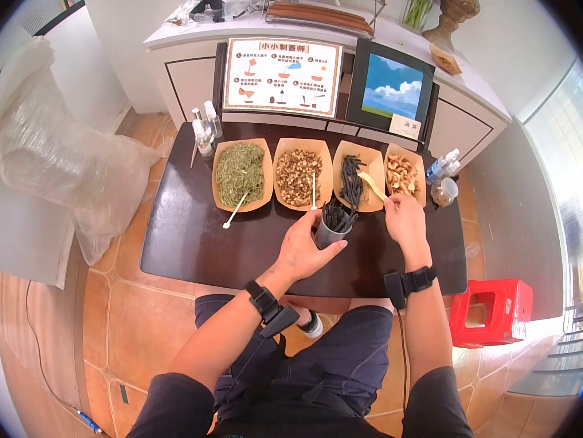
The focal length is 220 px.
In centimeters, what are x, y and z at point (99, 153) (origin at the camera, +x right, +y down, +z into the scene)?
(-79.6, -28.7, 64.2)

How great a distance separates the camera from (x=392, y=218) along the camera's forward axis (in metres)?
0.367

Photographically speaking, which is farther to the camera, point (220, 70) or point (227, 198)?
point (220, 70)

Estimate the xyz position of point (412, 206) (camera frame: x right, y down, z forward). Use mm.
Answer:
(213, -24, 352)

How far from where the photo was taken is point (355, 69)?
46.4 centimetres

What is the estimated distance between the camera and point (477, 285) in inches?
31.59

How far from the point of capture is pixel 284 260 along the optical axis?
1.220 ft

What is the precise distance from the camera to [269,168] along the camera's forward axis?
45.6 cm

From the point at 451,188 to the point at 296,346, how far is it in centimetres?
77.8

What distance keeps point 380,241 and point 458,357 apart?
1053 millimetres

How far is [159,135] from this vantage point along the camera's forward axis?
1.119m

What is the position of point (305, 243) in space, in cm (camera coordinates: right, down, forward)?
(2.3, 3.9, 36.4)

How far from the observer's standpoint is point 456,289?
1.365ft

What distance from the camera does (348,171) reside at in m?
0.488

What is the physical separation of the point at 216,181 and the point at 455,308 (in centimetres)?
117.1

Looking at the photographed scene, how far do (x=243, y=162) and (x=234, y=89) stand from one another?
235 mm

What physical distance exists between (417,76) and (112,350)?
1.705 metres

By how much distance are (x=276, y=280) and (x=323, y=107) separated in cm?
44.1

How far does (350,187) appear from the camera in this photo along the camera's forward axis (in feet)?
1.555
